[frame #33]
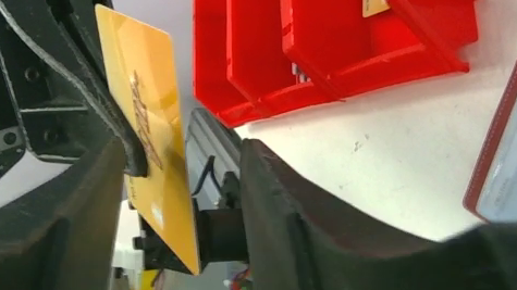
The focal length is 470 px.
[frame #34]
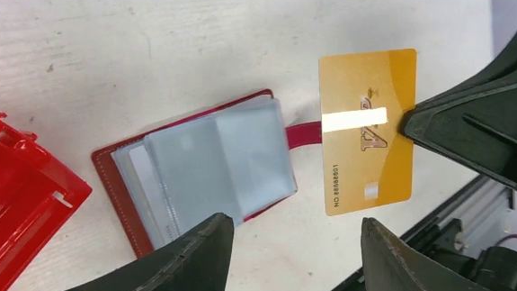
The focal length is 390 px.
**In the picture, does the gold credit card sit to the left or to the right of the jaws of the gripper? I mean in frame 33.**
left

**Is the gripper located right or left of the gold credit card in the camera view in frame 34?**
left

